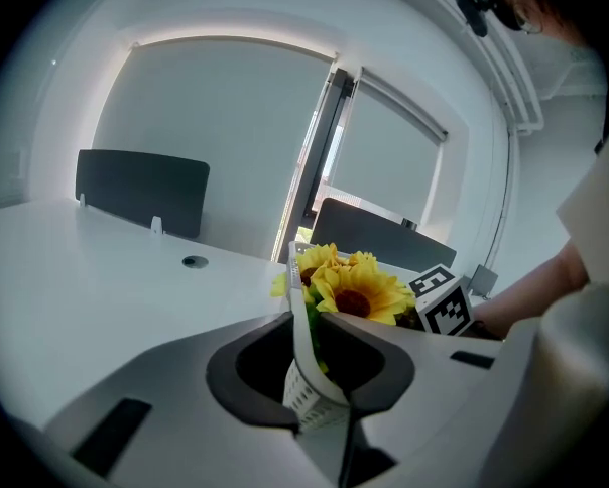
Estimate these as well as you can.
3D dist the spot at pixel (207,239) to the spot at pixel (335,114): 33.2 in
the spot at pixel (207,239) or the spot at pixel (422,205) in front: the spot at pixel (207,239)
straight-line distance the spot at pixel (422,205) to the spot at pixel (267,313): 39.8 in
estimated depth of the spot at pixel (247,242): 24.7 in
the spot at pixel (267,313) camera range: 10.7 in
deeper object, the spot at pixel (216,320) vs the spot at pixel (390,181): the spot at pixel (390,181)
